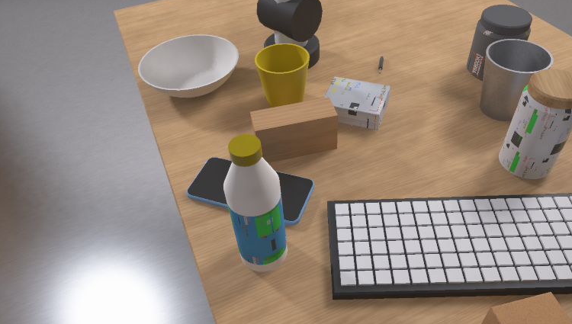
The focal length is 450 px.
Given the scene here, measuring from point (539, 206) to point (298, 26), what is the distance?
44.1 cm

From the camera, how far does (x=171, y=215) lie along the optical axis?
69.87 inches

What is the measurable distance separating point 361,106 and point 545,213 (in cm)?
28.0

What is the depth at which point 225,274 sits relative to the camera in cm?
51.3

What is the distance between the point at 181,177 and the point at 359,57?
393 millimetres

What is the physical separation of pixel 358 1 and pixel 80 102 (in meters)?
1.84

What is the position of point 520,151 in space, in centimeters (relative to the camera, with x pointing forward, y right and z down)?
(55.5, 29.4, -1.3)

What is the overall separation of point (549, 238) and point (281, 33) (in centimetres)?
50.3

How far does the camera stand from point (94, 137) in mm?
2141

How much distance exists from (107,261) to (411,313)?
4.677 feet

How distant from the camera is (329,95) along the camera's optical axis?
27.04 inches

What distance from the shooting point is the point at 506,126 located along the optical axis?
0.66 meters

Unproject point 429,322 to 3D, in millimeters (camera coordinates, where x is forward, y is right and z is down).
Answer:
(457, 148, 165)

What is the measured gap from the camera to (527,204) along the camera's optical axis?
1.746 ft

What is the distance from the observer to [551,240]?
0.49 m

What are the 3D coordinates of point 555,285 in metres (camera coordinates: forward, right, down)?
(0.460, 0.282, 0.129)

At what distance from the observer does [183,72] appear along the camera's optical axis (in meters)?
0.80

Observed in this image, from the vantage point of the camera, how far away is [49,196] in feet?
6.21
